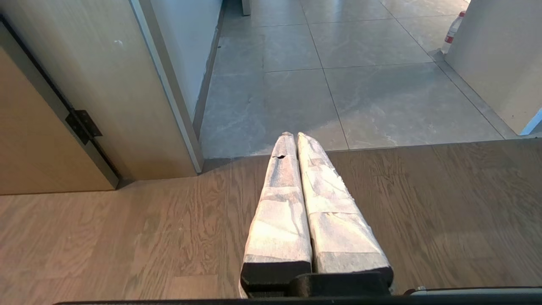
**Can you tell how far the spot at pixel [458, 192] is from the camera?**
About 89.1 centimetres.

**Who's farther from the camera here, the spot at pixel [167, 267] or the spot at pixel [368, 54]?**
The spot at pixel [368, 54] lies farther out.

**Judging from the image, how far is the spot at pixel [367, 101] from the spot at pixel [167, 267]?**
~104.4 centimetres

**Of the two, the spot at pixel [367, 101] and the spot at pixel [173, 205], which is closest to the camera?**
The spot at pixel [173, 205], I think.

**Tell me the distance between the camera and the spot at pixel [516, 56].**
It's about 103.1 centimetres away.

